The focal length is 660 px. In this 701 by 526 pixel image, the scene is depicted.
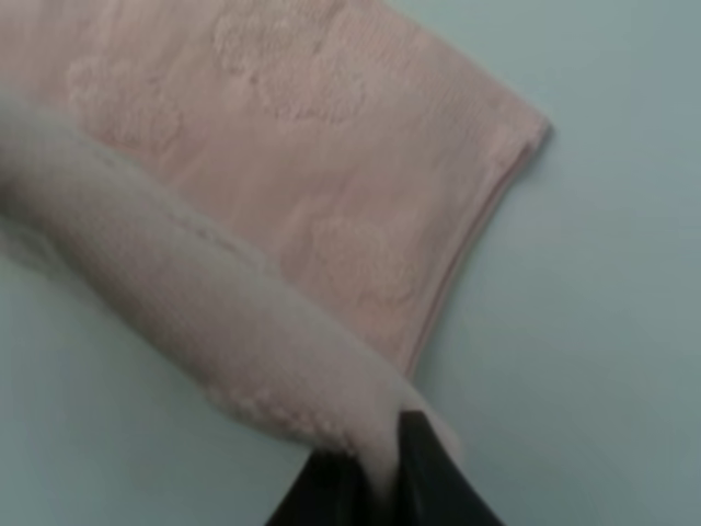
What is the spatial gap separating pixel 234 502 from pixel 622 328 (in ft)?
0.490

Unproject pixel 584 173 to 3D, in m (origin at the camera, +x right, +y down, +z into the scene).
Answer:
(0.087, -0.035, 0.246)

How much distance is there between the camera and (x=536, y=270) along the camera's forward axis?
239mm

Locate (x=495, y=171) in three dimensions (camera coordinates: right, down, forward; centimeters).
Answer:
(5.2, -3.4, 23.6)

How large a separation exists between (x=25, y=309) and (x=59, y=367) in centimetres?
2.1

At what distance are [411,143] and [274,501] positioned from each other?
128 mm

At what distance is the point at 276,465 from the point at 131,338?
2.42 inches

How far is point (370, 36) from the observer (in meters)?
0.233

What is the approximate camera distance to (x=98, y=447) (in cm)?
20.4

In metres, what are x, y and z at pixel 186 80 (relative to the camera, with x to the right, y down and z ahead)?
(-0.054, -0.062, 0.220)

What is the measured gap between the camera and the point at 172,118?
21.7cm

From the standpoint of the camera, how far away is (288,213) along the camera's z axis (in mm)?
220

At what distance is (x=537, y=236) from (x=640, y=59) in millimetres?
81

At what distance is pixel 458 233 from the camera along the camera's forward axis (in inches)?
9.08

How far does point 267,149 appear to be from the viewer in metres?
0.221

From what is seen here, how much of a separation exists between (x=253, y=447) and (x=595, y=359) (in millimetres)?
125

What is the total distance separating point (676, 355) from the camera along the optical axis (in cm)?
24.6

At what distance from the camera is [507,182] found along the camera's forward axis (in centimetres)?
23.8
